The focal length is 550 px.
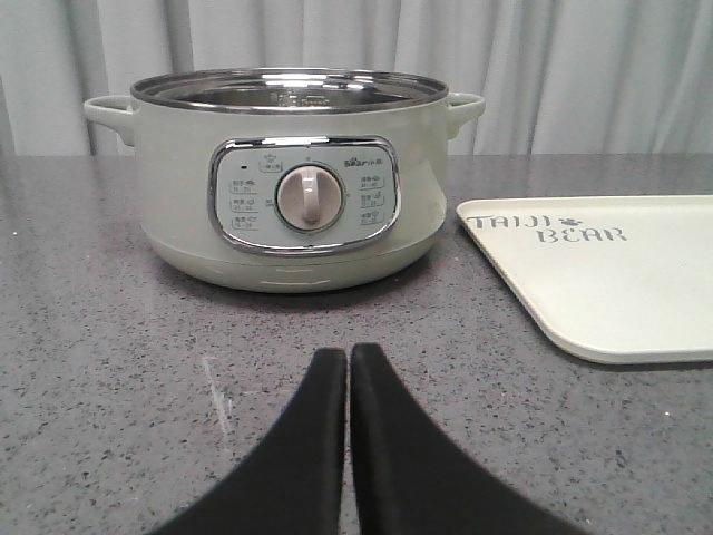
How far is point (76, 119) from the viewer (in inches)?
29.78

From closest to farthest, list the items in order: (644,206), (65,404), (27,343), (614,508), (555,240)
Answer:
1. (614,508)
2. (65,404)
3. (27,343)
4. (555,240)
5. (644,206)

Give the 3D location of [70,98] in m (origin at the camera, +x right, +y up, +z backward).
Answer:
(-0.364, 0.195, -0.744)

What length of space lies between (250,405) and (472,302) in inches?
6.96

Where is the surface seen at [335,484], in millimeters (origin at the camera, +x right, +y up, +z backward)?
(-1, -30, -70)

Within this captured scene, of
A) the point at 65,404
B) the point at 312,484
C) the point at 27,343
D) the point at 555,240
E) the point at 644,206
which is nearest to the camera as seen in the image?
the point at 312,484

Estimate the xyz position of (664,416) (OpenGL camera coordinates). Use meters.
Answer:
(0.163, -0.088, -0.281)

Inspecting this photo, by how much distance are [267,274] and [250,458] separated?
11.08 inches

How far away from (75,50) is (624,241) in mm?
693

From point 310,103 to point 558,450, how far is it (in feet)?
1.252

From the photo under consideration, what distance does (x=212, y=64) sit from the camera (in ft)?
2.379

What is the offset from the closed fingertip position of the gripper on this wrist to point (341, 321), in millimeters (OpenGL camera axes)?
(-1, -21, -241)

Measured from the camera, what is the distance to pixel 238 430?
0.885 feet

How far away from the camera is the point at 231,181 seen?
0.330m

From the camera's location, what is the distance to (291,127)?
323mm

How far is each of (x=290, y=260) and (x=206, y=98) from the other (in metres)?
0.210

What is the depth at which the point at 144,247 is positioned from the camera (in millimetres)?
472

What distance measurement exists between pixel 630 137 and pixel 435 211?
55.4 cm

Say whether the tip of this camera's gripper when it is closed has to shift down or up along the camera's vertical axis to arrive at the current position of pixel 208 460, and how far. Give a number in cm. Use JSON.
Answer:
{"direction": "down", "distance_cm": 6.9}

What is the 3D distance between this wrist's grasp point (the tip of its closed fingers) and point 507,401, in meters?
0.198

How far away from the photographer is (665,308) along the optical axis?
0.371 meters

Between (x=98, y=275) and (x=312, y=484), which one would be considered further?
(x=98, y=275)

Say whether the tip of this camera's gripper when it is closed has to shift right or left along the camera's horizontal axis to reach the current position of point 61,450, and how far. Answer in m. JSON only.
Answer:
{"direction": "left", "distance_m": 0.131}

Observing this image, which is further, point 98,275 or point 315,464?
point 98,275

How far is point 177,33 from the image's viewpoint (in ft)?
2.381

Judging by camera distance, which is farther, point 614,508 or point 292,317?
point 292,317

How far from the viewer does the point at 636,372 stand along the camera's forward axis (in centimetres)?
31.4
